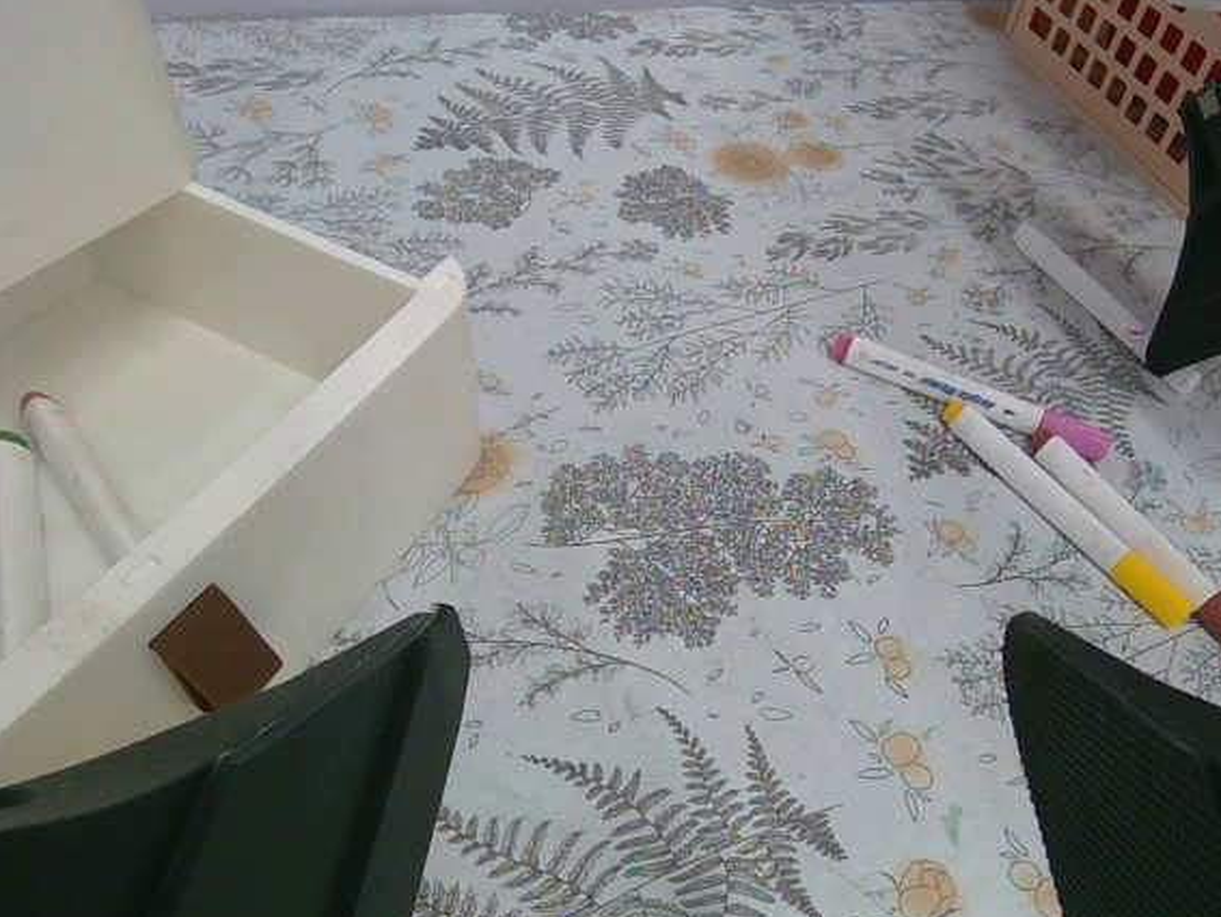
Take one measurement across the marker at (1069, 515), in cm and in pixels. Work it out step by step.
Physical span ~ 12.1 cm
Edges: (950, 406), (1184, 620)
Apparent span = sqrt((1184 - 950)**2 + (620 - 406)**2) = 317 px
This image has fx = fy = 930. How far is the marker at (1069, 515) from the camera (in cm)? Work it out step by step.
Depth = focal length * physical span / apparent span = 930 * 12.1 / 317 = 35.5 cm
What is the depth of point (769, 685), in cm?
30.3
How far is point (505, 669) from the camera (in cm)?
29.3
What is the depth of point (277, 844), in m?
0.09
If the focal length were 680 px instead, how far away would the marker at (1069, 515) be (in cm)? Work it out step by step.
Depth = focal length * physical span / apparent span = 680 * 12.1 / 317 = 26.0 cm
